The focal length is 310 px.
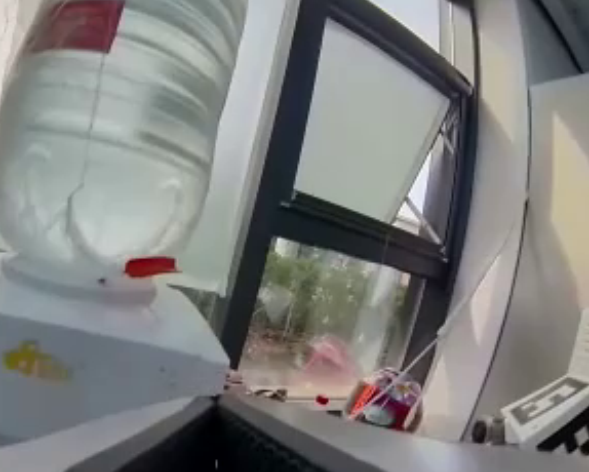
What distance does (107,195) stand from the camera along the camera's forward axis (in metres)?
0.22

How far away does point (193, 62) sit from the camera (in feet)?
0.88

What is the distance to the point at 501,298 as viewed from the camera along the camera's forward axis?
3.686ft

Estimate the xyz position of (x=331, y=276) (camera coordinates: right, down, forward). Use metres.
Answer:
(0.144, 0.153, 1.213)

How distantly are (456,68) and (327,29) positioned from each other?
2.328ft

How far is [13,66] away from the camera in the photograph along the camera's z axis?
7.74 inches

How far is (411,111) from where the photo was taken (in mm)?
1302

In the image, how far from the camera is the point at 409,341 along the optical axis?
1.40 meters

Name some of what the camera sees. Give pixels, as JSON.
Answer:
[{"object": "large clear bottle", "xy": [118, 68]}]

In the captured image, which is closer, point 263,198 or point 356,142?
point 263,198

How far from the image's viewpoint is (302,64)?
0.88 m

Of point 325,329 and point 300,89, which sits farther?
point 325,329

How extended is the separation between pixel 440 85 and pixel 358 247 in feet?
2.92

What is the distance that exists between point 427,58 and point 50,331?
1551 millimetres

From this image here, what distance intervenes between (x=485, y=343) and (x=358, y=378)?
22.32 inches

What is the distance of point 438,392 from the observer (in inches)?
47.45

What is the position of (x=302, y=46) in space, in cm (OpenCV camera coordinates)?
(4.6, -57.6, 88.4)

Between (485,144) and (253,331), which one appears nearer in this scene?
(253,331)
